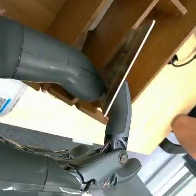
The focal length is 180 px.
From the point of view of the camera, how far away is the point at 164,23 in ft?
0.514

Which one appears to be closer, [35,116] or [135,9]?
[135,9]

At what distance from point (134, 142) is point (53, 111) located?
0.268 meters

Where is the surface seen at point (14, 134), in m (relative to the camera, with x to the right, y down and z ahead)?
(-0.550, 0.240, 1.240)

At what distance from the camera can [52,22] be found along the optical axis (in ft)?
0.594

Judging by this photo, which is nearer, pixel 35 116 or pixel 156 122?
pixel 35 116

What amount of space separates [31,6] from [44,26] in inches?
0.79

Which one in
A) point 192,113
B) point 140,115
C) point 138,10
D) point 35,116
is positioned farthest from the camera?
point 192,113

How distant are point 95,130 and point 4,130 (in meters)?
1.011

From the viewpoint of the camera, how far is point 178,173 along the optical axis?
326.1 cm

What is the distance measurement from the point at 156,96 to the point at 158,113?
7.1 cm

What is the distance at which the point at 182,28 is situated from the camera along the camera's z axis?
0.141 meters

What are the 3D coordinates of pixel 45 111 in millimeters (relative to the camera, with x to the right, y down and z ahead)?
(-79, 21, 280)

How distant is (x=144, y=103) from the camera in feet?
1.279

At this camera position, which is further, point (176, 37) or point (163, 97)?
point (163, 97)

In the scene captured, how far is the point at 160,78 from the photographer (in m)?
0.363

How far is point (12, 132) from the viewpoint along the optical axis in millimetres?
1227

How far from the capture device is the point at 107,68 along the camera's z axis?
5.48 inches

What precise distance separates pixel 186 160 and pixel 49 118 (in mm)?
3313

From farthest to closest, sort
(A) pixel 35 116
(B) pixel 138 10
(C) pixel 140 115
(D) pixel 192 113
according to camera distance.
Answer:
1. (D) pixel 192 113
2. (C) pixel 140 115
3. (A) pixel 35 116
4. (B) pixel 138 10

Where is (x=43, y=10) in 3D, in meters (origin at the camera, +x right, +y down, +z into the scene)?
(-0.050, -0.082, 0.173)

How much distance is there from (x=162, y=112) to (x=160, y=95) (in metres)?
0.074

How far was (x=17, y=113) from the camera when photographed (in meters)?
0.258
